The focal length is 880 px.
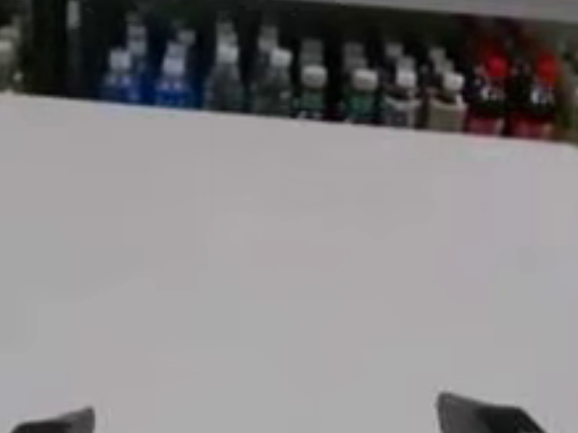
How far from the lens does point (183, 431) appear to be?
13.16 inches

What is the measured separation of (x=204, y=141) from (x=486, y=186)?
184mm

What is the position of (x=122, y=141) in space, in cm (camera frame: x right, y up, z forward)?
(-10.8, 4.8, 56.0)

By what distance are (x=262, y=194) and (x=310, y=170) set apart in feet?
0.153

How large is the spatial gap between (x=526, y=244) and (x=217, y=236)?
17.5 centimetres

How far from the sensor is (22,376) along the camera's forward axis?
13.80 inches

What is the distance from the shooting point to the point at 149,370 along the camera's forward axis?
1.195 ft

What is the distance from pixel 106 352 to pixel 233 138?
24.4 cm

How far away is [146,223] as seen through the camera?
0.473 metres

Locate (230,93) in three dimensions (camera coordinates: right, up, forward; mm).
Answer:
(-92, 188, 1353)

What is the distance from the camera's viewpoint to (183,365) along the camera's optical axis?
0.370 m

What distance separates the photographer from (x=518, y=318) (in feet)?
1.416

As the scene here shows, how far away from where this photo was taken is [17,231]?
0.451 meters

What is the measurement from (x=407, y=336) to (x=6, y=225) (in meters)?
0.214

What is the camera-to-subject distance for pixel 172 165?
1.768 ft

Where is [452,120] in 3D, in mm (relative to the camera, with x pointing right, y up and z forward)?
(252, 149, 1381)

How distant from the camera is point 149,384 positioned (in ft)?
1.172
